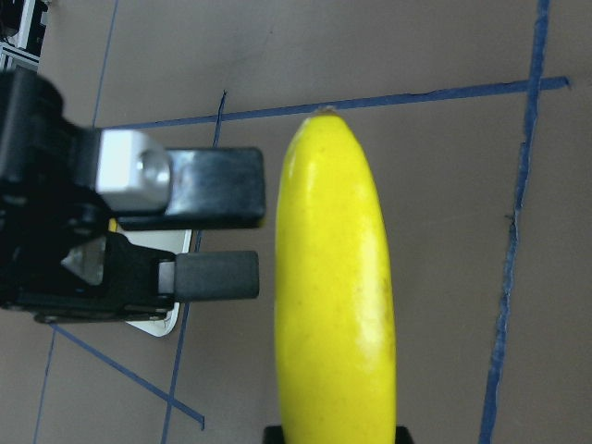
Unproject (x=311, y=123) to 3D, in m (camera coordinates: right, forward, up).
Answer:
(0.005, 0.153, 0.035)

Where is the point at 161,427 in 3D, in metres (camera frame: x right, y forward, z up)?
(-0.188, 0.593, -0.288)

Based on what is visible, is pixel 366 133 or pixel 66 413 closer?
pixel 366 133

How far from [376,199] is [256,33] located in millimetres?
514

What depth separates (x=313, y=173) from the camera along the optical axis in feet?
0.448

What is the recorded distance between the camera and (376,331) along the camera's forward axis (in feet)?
0.406

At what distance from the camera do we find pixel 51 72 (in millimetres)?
1065

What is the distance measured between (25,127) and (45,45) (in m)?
1.246

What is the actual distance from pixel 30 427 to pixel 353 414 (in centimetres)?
99.3

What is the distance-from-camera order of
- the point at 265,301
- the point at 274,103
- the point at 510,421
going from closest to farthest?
1. the point at 510,421
2. the point at 265,301
3. the point at 274,103

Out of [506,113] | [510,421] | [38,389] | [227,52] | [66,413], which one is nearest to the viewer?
[510,421]

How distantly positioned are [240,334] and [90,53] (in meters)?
0.751

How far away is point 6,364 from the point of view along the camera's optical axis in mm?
988

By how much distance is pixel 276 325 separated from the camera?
138 millimetres

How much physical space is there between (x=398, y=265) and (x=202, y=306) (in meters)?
0.291

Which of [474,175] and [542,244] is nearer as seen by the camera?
[542,244]

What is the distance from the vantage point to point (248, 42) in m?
0.591

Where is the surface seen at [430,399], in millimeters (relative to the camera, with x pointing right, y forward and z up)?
(115, 368, -154)

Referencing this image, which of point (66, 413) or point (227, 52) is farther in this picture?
point (66, 413)

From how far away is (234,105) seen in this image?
59.0cm

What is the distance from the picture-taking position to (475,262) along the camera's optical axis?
0.360 meters

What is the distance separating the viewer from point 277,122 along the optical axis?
53.3 centimetres

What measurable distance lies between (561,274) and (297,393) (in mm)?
277
